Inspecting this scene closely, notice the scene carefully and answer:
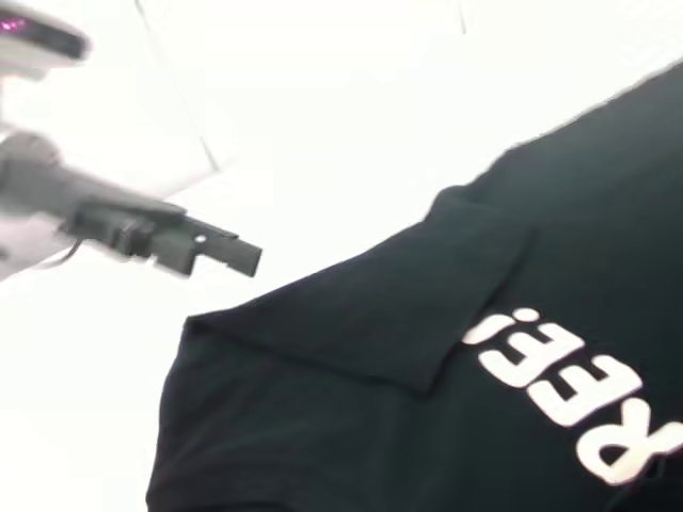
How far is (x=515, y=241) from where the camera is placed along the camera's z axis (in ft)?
1.561

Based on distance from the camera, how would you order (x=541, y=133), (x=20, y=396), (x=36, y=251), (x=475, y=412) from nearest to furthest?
(x=475, y=412) < (x=20, y=396) < (x=541, y=133) < (x=36, y=251)

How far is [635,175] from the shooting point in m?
0.507

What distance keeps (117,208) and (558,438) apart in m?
0.262

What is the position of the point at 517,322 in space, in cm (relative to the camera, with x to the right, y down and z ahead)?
(10.5, 4.1, 40.4)

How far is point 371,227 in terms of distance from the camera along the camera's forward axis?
0.561m

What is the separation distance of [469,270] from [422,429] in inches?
5.67

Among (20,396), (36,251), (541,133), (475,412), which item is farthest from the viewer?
(36,251)

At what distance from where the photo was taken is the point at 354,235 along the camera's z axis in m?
0.559

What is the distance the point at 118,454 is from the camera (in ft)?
1.351

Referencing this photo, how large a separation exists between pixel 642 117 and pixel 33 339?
57.0 cm

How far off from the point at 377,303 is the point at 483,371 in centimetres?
10.4

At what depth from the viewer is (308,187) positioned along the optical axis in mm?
669

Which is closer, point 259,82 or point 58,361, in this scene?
point 58,361

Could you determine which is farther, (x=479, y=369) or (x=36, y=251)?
(x=36, y=251)

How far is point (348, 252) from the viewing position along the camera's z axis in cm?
53.8

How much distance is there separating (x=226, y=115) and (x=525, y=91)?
14.08 inches

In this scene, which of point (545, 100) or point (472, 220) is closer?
point (472, 220)

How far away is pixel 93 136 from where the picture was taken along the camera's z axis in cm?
74.3

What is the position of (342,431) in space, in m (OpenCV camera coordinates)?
(-0.004, 0.099, 0.368)

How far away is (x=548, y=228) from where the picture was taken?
1.571 ft

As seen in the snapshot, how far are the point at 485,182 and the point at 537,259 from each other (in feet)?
0.424

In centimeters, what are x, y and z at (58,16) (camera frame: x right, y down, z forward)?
(-30.3, -25.2, 68.1)
